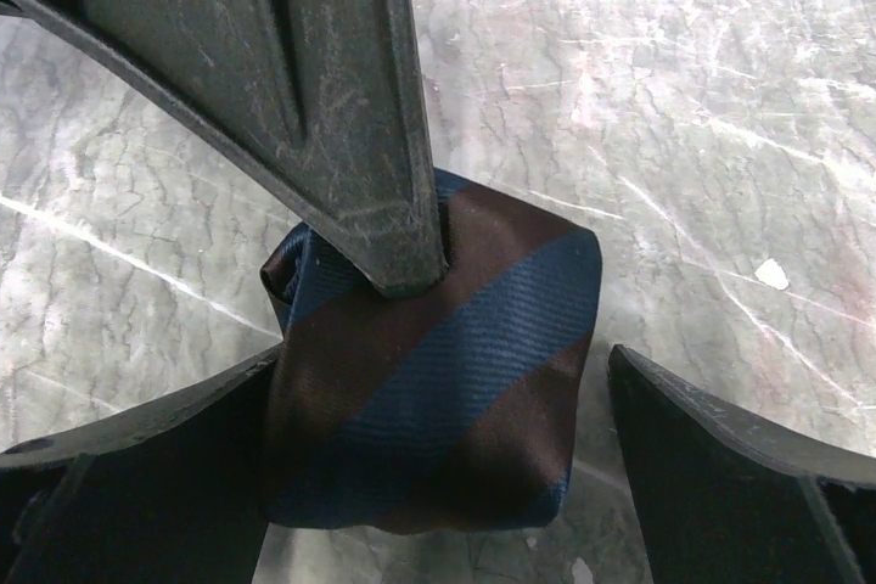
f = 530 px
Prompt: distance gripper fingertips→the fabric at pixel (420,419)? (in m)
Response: 0.054 metres

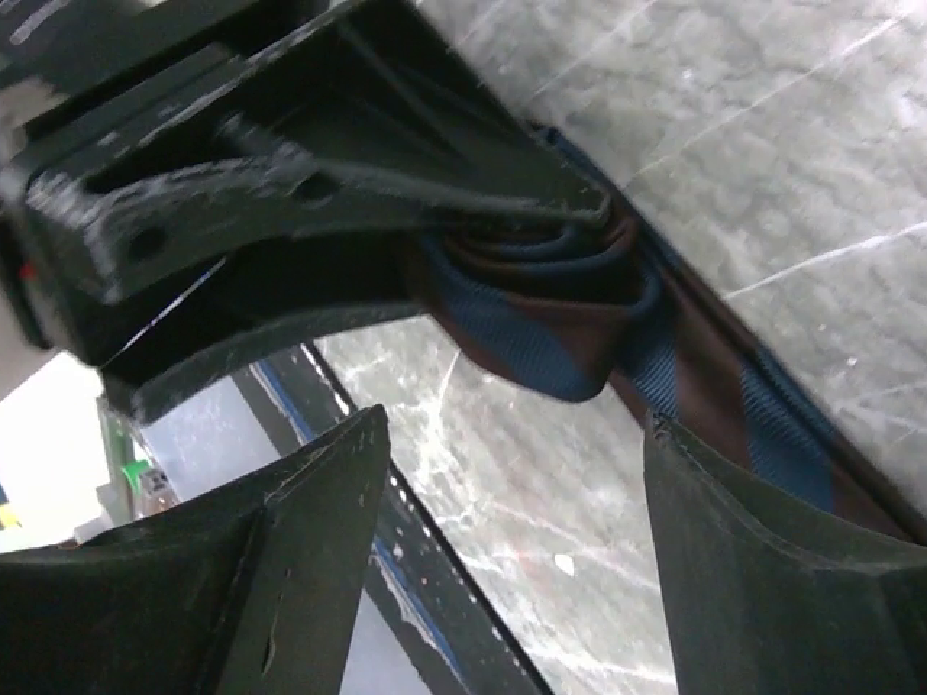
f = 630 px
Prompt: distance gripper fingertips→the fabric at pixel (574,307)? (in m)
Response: 0.032 metres

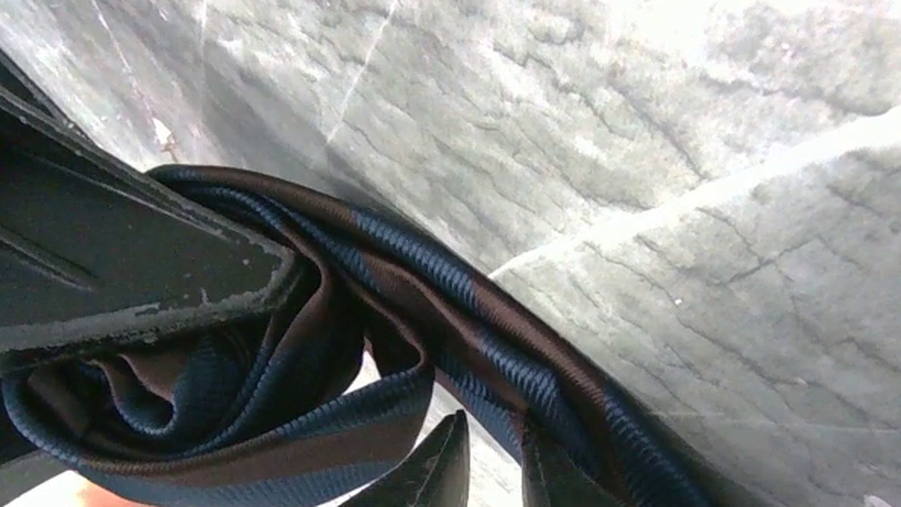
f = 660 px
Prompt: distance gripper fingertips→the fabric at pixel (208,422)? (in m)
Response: 0.061 metres

